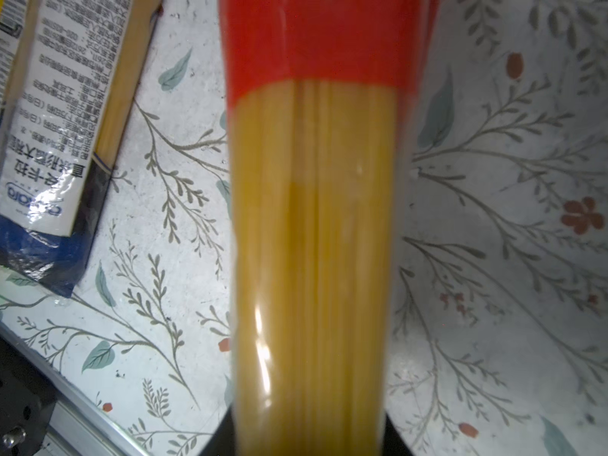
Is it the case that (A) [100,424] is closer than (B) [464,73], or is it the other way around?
(B) [464,73]

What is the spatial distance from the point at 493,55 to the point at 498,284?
0.09 m

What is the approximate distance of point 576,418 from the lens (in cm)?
10.8

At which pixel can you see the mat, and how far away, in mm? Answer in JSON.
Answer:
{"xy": [527, 236], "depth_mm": 106}

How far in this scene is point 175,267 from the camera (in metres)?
0.15

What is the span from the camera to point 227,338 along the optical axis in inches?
5.78

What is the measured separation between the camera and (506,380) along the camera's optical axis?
0.372 ft

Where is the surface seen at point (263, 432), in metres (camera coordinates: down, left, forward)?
(0.038, 0.008, 0.051)

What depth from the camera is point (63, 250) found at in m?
0.15

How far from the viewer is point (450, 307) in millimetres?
116

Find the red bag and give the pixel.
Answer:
(312, 236)

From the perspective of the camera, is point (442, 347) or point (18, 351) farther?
point (18, 351)

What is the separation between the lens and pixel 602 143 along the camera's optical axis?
97 millimetres

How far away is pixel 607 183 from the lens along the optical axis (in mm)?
98

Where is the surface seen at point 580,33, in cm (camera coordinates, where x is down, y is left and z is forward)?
(-7.0, -10.6, 9.5)

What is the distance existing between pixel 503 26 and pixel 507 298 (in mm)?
106

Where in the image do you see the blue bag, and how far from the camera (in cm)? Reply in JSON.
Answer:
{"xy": [45, 158], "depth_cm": 13.3}

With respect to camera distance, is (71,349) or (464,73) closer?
(464,73)

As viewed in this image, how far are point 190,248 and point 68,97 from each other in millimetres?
91

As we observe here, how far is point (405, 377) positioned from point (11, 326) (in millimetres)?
275
